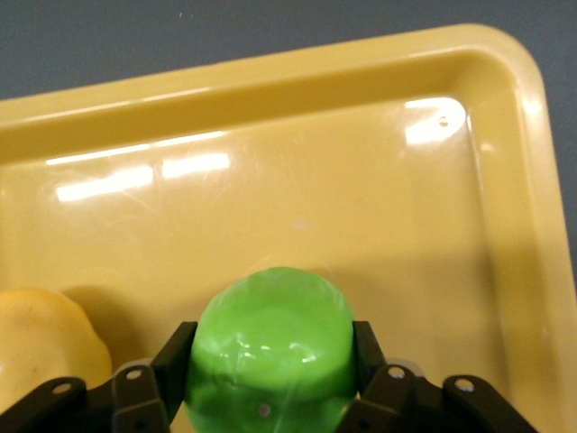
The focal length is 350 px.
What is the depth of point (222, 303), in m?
0.135
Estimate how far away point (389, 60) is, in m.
0.166
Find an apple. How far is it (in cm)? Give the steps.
Pixel: (270, 348)
Edges: (191, 350), (353, 350)
Span in the image = 353 - 191 = 162 px
Physical span ≈ 6.1 cm
Distance = focal length × physical span / span in the image = 350 × 6.1 / 162 = 13.2 cm
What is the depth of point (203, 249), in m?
0.194
